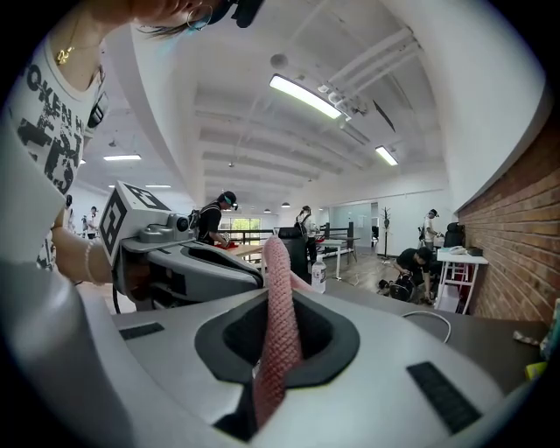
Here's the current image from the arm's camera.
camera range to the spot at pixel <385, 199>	4.1 m
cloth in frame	Yes
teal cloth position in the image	Not visible
